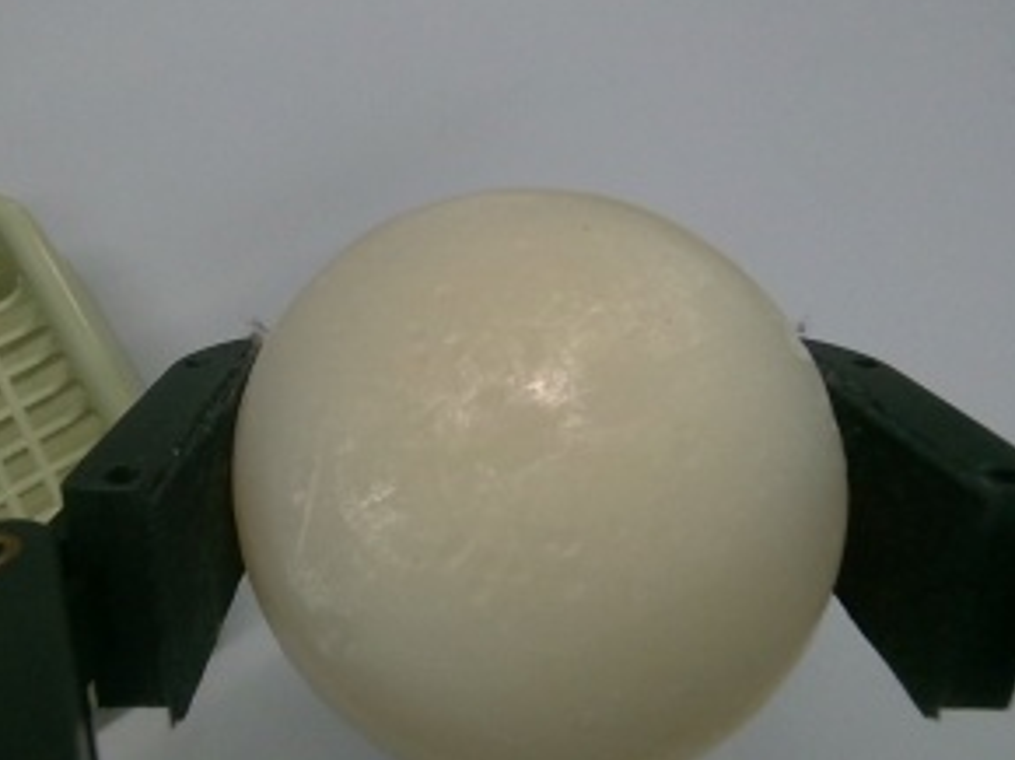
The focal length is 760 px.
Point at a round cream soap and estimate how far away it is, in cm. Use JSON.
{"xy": [544, 460], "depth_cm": 7.0}
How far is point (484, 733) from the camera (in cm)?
6.5
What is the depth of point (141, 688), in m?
0.070
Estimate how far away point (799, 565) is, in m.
0.072
